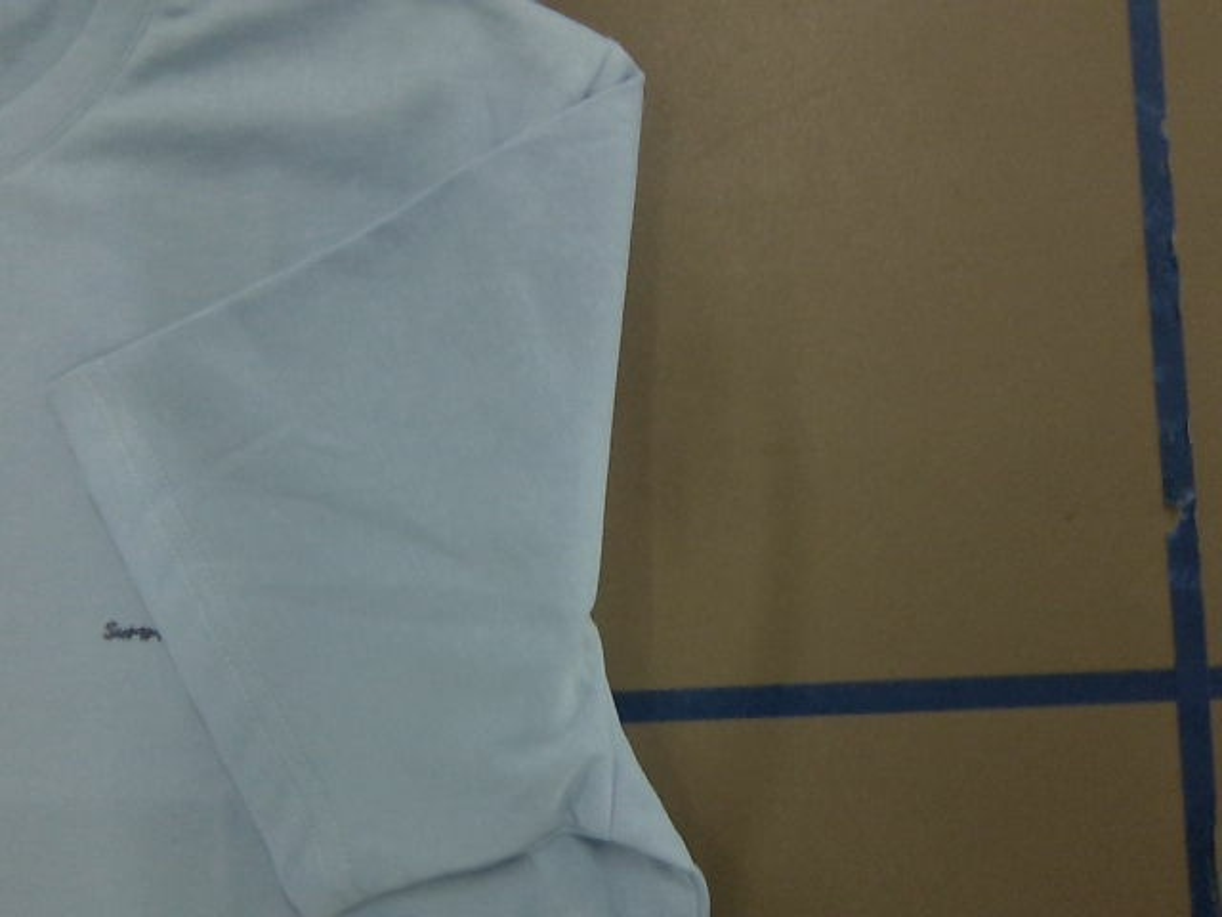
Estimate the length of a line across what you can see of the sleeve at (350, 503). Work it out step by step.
True size ≈ 14.7 cm
Opposite edges: (108, 523), (604, 483)
Size in the image = √((604 - 108)² + (523 - 483)²) = 498 px
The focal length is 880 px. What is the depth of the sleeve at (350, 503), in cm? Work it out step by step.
Distance = focal length · true size / size in the image = 880 · 14.7 / 498 = 26.0 cm
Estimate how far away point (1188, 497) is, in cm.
26.5
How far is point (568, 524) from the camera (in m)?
0.261
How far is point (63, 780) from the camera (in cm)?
25.5
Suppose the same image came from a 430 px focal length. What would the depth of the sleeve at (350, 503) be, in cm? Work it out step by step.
Distance = focal length · true size / size in the image = 430 · 14.7 / 498 = 12.7 cm
